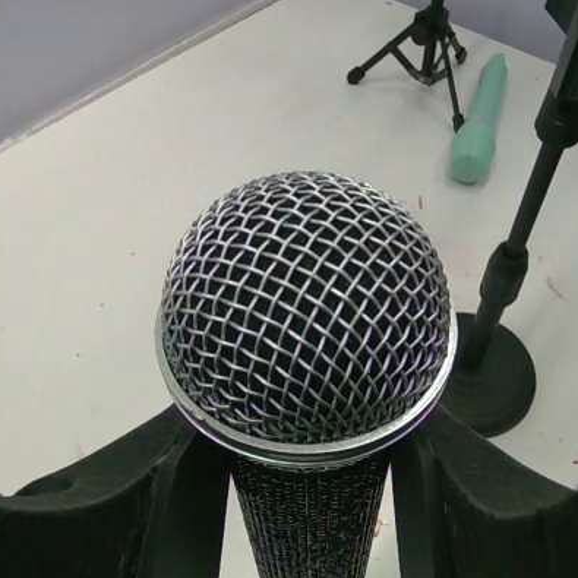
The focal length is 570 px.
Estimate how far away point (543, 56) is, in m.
0.782
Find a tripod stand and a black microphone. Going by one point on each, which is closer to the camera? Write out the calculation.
Tripod stand: at (429, 31), depth ≈ 62.5 cm
Black microphone: at (305, 335), depth ≈ 8.4 cm
Compare the depths: 8.4 < 62.5
Closer: black microphone
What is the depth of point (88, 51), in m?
0.658
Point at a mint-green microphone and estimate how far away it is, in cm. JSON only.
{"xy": [474, 141], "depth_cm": 57.7}
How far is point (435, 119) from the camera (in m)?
0.664
